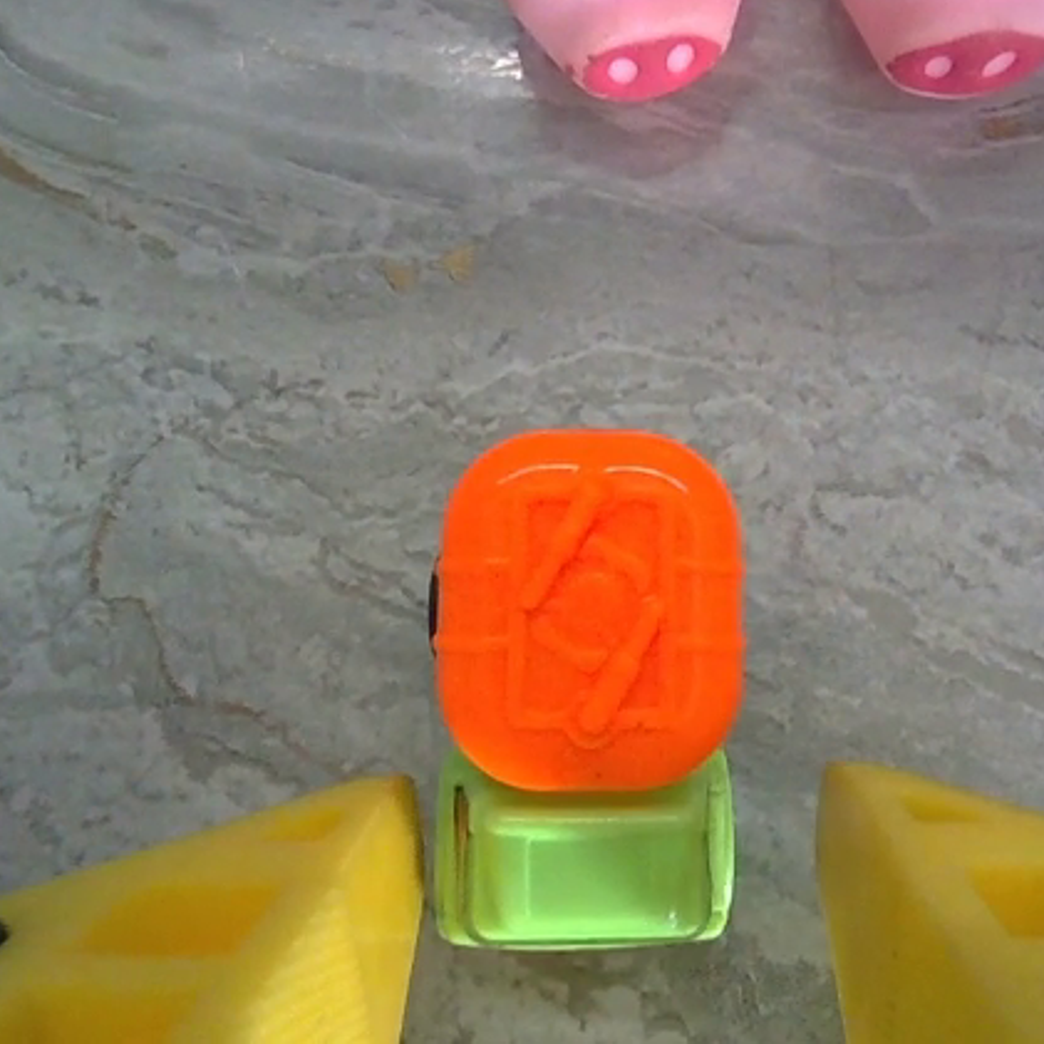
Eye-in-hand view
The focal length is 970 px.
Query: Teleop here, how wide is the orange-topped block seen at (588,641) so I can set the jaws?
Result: 2.4 centimetres
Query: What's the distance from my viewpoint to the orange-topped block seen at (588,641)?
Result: 7.4 centimetres
